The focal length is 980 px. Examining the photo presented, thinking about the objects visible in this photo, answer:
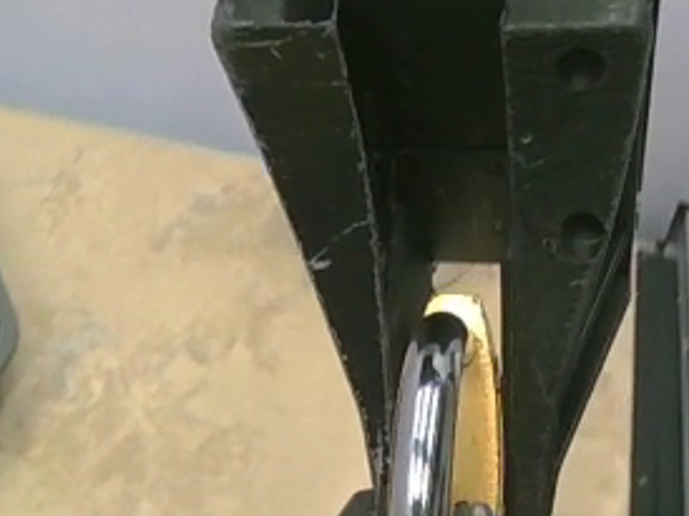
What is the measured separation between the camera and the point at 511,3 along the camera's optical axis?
0.485 ft

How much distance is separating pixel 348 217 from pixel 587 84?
0.160ft

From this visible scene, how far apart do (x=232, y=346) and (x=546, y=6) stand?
18.82 inches

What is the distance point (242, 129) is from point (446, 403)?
72.0 centimetres

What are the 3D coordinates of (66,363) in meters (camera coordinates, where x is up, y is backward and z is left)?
(-0.061, -0.582, 0.157)

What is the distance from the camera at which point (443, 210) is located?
21.0cm

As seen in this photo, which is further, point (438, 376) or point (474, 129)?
point (474, 129)

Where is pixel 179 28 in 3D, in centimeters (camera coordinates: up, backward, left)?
(17.0, -78.0, 12.1)

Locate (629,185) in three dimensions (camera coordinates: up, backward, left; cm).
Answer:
(1.2, -16.2, -4.8)

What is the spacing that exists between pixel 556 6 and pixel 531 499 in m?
0.091

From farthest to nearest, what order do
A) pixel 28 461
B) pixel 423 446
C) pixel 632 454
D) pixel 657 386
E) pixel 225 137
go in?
pixel 225 137 > pixel 657 386 > pixel 632 454 > pixel 28 461 > pixel 423 446

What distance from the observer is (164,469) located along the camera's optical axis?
0.531 metres

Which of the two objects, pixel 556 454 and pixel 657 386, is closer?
pixel 556 454

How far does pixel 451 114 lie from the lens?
183mm

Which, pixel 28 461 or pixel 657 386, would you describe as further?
pixel 657 386

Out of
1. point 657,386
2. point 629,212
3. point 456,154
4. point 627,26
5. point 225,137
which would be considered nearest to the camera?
point 627,26

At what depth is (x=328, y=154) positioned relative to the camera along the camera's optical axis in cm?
17.0

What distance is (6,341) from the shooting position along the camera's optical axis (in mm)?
509

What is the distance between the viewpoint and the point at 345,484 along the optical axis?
531 mm

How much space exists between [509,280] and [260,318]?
1.515 feet

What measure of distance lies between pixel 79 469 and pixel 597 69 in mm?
441

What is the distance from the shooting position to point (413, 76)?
17.6cm

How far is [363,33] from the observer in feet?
0.545
